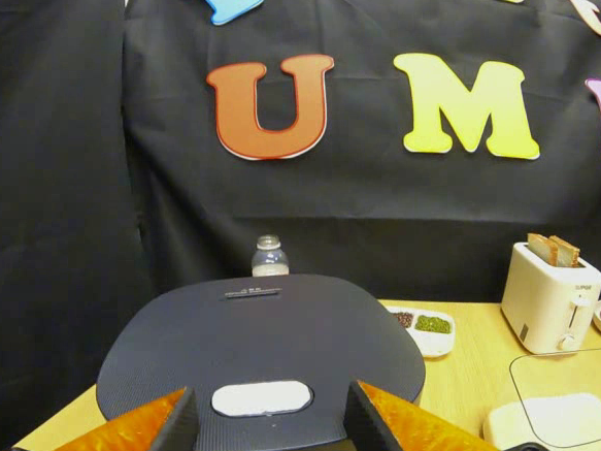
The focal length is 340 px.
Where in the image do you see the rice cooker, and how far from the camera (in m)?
(262, 353), 0.189 m

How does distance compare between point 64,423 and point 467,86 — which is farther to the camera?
point 467,86

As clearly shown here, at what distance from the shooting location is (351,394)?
134 mm

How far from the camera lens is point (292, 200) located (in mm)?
763

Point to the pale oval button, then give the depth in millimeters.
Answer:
(261, 397), 147 millimeters

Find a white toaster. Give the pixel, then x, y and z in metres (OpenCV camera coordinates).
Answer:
[551, 296], at (0.364, 0.101, 0.363)

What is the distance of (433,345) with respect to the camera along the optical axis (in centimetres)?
46.6

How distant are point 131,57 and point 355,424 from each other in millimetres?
1070

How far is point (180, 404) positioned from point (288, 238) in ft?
2.167

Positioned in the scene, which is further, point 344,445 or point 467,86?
point 467,86

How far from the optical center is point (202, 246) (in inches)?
33.40

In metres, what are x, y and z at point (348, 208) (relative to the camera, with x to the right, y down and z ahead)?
(0.109, -0.043, 0.737)

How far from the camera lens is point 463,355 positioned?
17.73 inches

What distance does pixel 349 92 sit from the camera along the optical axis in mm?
704

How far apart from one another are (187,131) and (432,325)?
76.4 cm

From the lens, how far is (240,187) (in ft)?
2.581

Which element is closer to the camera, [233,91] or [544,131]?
[544,131]

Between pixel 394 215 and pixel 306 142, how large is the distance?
0.891ft

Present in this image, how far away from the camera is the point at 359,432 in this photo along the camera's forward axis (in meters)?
0.110

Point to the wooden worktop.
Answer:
(478, 384)

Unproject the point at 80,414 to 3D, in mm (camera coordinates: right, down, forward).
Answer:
(-277, 262, 279)

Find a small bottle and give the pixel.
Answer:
(269, 256)
